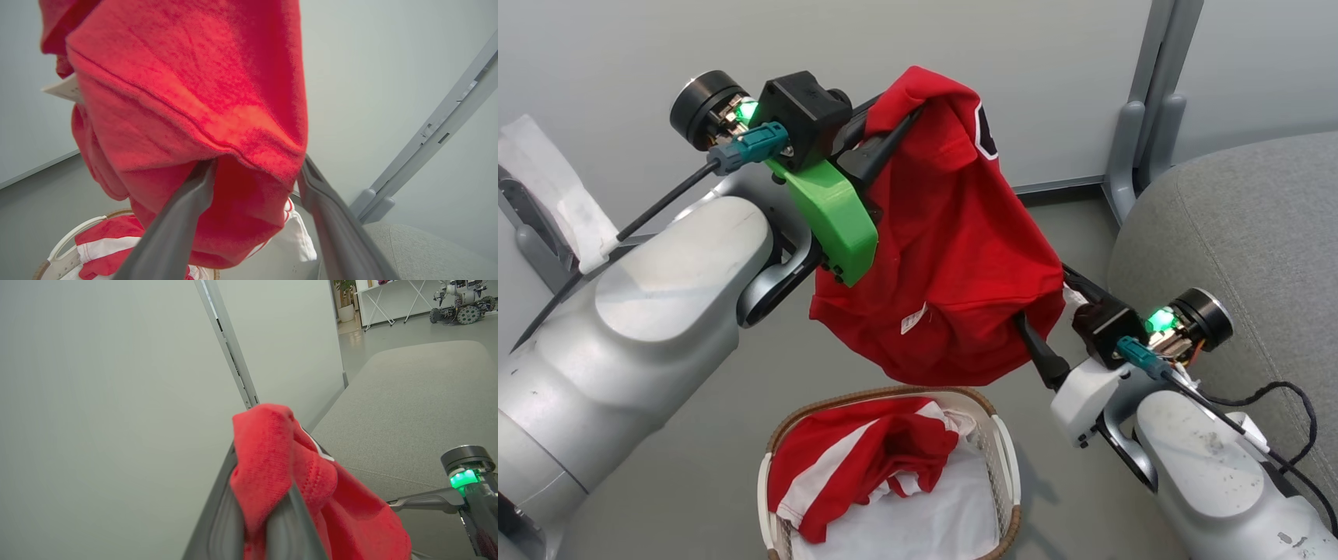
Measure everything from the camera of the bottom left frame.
I'm trying to figure out if point [214, 445] or point [312, 379] is closer to the camera. Which?
point [214, 445]

Estimate how far from the lens point [180, 326] is.
It's about 56.1 cm away.

Going by depth from the camera, is point [138, 512] the nearer one relative to point [395, 328]?
Yes

Compare the depth of point [110, 428] and point [186, 465]. Which is farther?
Point [186, 465].

